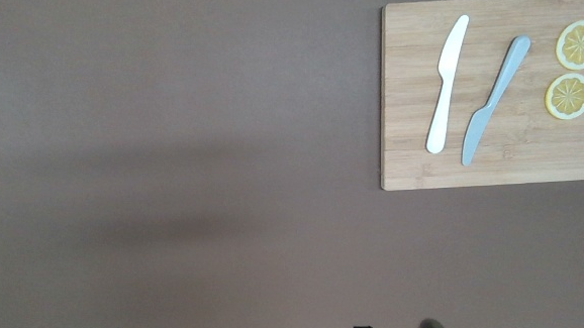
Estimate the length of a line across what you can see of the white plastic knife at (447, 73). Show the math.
Real span ~ 16.9 cm
Endpoints: (432, 152), (458, 19)
Apparent span = sqrt((458 - 432)**2 + (152 - 19)**2) = 136 px
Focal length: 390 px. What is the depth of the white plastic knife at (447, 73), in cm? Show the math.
Depth = focal length * real span / apparent span = 390 * 16.9 / 136 = 48.5 cm
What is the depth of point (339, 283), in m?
0.571
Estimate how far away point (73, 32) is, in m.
0.498
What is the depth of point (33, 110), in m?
0.518
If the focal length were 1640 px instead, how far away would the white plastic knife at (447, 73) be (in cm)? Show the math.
Depth = focal length * real span / apparent span = 1640 * 16.9 / 136 = 203.8 cm
